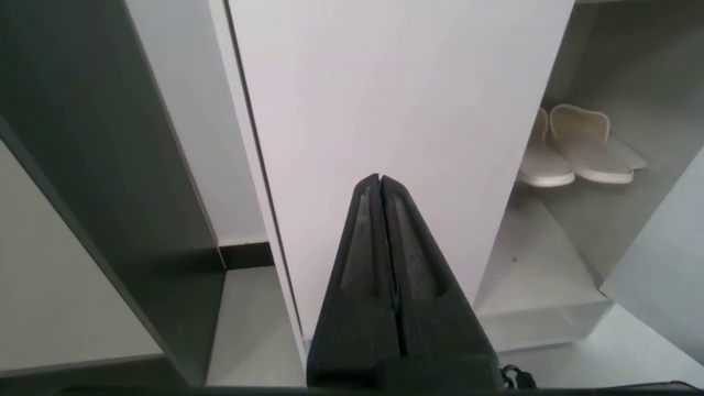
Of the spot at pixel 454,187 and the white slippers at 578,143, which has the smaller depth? the spot at pixel 454,187
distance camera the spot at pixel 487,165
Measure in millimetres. 334 millimetres
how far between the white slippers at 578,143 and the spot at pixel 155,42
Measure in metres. 0.571 metres
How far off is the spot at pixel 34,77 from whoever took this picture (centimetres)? 29.2 centimetres
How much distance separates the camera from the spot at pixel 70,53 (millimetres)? 336 millimetres
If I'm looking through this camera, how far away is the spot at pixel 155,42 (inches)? 18.8 inches
